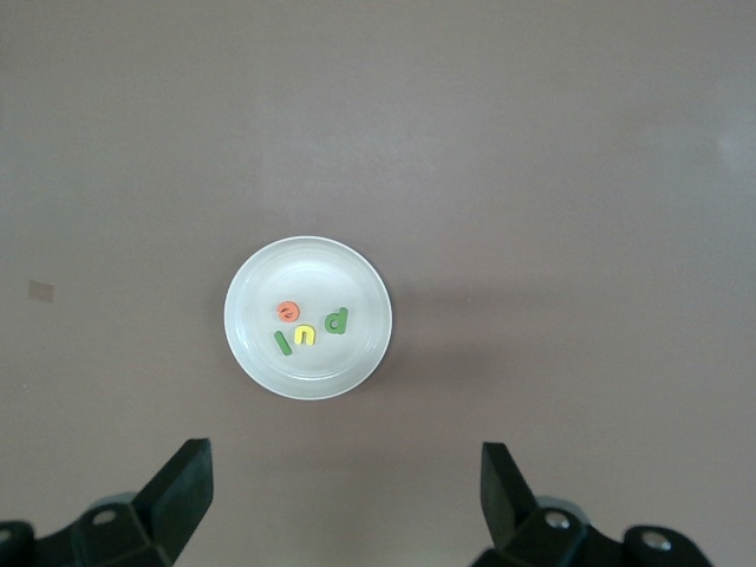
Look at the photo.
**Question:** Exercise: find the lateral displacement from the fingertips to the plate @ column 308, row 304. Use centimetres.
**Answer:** Left by 7.3 cm

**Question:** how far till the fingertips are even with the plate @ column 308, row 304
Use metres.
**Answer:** 0.395 m

